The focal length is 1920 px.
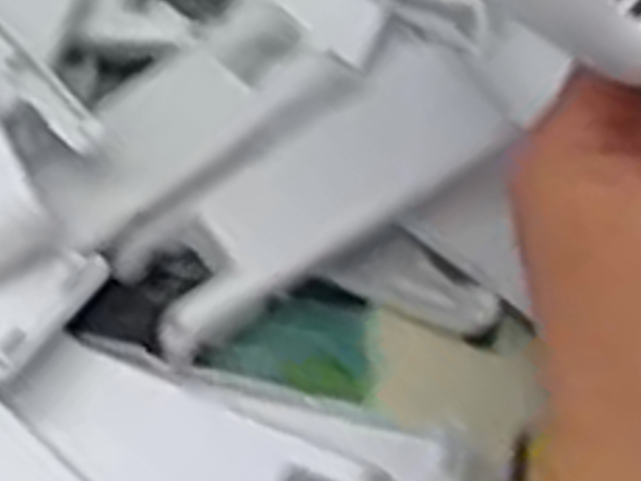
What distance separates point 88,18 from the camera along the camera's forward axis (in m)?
0.499

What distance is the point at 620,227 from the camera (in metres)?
0.362

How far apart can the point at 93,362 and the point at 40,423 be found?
2.0 centimetres

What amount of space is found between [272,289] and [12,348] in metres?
0.070

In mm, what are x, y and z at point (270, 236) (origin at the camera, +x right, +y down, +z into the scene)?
(-12, -1, 473)

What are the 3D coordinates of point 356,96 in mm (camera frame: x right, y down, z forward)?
(9, -36, 490)

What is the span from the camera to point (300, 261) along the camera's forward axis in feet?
1.548

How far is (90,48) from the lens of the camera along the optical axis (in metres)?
0.504

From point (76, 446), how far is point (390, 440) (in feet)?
0.251

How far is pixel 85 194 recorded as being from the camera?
18.56 inches

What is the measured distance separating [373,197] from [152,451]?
8.4cm

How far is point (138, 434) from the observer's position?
45.3cm

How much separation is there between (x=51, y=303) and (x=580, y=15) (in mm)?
157

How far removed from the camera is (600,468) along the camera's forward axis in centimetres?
36.2

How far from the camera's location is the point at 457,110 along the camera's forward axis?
19.00 inches

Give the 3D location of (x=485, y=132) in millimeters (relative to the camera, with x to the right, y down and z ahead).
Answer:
(40, -26, 479)

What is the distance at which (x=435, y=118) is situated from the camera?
48.4 centimetres

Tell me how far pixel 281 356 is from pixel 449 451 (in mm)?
47
